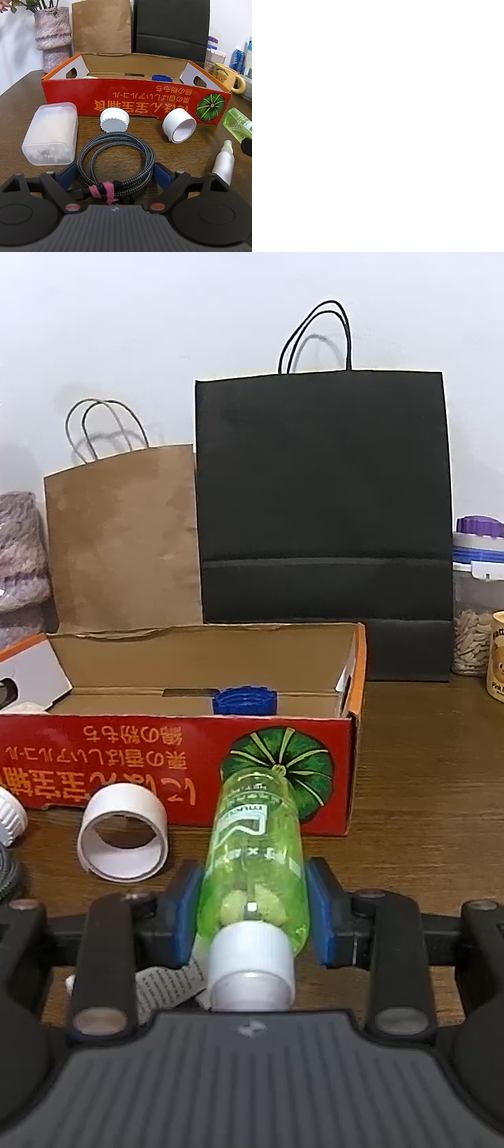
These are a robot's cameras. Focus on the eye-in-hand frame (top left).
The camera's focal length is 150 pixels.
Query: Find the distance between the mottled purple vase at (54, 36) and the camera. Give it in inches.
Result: Depth: 13.9 in.
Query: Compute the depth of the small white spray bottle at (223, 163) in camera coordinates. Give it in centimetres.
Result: The small white spray bottle at (223, 163) sits about 14.1 cm away.
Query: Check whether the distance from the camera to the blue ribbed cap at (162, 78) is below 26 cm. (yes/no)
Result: no
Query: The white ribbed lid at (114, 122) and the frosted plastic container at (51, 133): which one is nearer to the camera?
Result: The frosted plastic container sits closer.
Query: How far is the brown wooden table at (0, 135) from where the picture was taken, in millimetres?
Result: Depth: 189 mm.
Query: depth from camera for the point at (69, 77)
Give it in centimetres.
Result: Roughly 30.0 cm.
